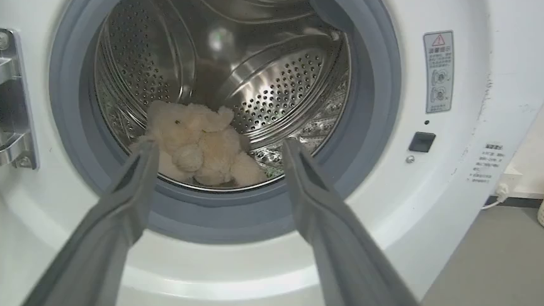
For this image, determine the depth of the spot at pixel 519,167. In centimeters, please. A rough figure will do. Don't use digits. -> One hundred thirteen centimetres
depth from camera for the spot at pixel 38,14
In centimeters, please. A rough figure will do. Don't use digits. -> Twenty-two centimetres
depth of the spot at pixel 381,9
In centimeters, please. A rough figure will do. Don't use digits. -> Twenty-seven centimetres
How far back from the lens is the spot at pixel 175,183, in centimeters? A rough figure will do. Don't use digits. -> Forty-three centimetres
